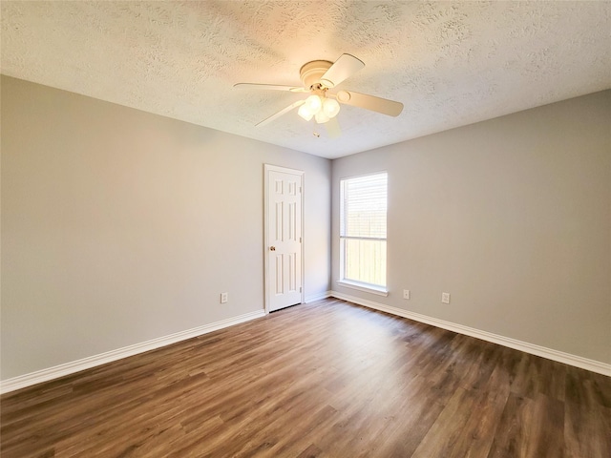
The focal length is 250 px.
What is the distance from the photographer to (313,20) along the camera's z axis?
1387mm

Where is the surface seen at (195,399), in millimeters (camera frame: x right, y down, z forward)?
(-828, 1280, 1844)

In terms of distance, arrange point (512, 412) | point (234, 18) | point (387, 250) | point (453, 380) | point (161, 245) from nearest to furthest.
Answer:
point (234, 18)
point (512, 412)
point (453, 380)
point (161, 245)
point (387, 250)

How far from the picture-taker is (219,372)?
7.13ft

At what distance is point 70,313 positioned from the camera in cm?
216

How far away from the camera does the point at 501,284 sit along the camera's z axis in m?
2.66

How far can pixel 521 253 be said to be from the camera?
2541mm

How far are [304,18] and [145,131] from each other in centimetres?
202

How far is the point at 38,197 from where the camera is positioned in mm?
2031

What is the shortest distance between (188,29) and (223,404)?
2.50 m

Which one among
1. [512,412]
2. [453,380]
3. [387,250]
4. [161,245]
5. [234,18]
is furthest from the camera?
[387,250]

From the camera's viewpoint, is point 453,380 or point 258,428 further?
point 453,380

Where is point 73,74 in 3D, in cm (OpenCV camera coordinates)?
(-180, -120, 191)

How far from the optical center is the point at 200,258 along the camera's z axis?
293cm

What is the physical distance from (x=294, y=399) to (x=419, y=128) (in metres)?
3.10

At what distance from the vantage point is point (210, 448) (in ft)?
4.72

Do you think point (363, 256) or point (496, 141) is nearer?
point (496, 141)

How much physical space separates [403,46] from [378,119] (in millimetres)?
1099

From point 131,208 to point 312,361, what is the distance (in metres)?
2.34

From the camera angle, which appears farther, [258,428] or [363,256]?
[363,256]

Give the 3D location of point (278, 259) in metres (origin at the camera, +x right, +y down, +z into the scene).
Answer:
(-0.41, 0.45, 3.69)

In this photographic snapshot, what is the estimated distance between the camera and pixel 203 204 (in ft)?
9.68

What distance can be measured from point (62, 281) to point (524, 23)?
3.80 metres
